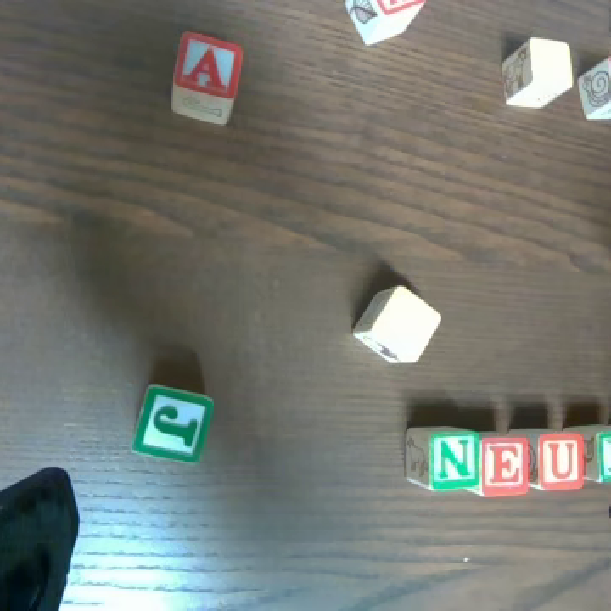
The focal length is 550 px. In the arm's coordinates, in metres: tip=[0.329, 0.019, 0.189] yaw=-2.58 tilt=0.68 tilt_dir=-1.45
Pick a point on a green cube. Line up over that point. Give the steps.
Green cube: at (175, 414)
Going straight down, the gripper lands at: (210, 425)
Error right in the picture: about -0.020 m
Error up in the picture: about 0.006 m
Picture right, in the arm's axes = (cos(yaw), sin(yaw)) = (cos(-2.58), sin(-2.58)) = (-0.846, -0.533)
Picture up, in the arm's axes = (-sin(yaw), cos(yaw)) = (0.533, -0.846)
Move = error right * picture right + error up * picture up = -0.020 * (-0.846, -0.533) + 0.006 * (0.533, -0.846) = (0.020, 0.006) m
New position = tip + move = (0.329, 0.019) + (0.020, 0.006) = (0.349, 0.025) m
Length of the move = sqrt(0.020^2 + 0.006^2) = 0.021 m
Lined up already (within 0.02 m)? 0.021 >= 0.02, so no
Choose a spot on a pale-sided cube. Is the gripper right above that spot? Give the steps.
Pale-sided cube: at (537, 68)
Going straight down, the gripper lands at: (210, 425)
Error right in the picture: about 0.182 m
Error up in the picture: about 0.212 m
Picture right, in the arm's axes = (cos(yaw), sin(yaw)) = (cos(-2.58), sin(-2.58)) = (-0.846, -0.533)
Picture up, in the arm's axes = (-sin(yaw), cos(yaw)) = (0.533, -0.846)
Move = error right * picture right + error up * picture up = 0.182 * (-0.846, -0.533) + 0.212 * (0.533, -0.846) = (-0.041, -0.276) m
New position = tip + move = (0.329, 0.019) + (-0.041, -0.276) = (0.288, -0.257) m
Length of the move = sqrt((-0.041)^2 + (-0.276)^2) = 0.279 m
Lined up (within 0.02 m)? 0.279 >= 0.02, so no
